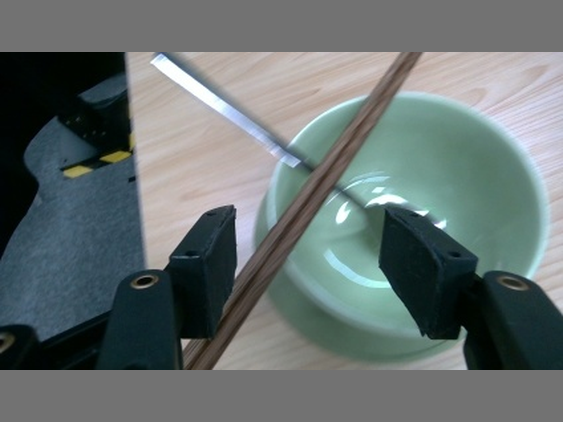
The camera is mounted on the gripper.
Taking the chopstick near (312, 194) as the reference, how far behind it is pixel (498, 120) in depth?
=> 0.074 m
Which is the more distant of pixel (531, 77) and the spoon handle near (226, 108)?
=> pixel (531, 77)
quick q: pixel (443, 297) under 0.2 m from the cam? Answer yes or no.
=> yes
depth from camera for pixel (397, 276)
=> 0.089 m
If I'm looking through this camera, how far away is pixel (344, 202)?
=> 0.192 m
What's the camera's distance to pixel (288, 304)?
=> 0.187 m
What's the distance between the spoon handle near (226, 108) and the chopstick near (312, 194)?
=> 0.059 m
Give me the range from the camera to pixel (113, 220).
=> 1.022 m
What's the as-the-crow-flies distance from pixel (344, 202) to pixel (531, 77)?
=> 0.185 m
